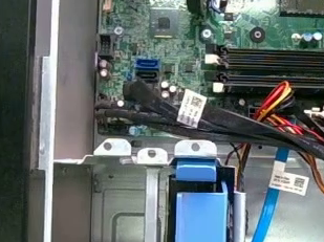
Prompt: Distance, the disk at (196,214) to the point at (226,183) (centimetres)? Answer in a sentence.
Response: In the real scene, the disk at (196,214) and the point at (226,183) are separated by 2.3 cm, point to point.

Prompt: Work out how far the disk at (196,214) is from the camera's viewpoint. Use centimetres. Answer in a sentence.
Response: The disk at (196,214) appears at a camera distance of 16.8 cm.

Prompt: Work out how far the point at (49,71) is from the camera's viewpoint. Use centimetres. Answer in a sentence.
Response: The z-distance from the camera to the point at (49,71) is 17.0 cm.

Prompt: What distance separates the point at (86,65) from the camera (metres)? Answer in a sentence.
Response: The point at (86,65) appears at a camera distance of 0.299 m.

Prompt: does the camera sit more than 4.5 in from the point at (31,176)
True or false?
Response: true

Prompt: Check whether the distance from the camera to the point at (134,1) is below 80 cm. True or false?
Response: true

